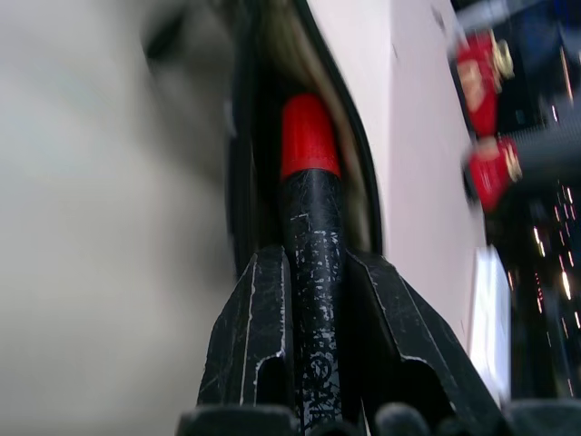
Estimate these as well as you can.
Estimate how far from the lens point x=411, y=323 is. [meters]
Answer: about 0.063 m
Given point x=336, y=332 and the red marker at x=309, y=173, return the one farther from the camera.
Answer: the red marker at x=309, y=173
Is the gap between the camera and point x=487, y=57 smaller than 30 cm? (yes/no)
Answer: no
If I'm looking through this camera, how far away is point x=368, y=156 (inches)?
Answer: about 4.3 in
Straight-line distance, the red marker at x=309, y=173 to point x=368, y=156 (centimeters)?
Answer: about 2.2 cm
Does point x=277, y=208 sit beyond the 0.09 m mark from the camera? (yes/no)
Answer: yes
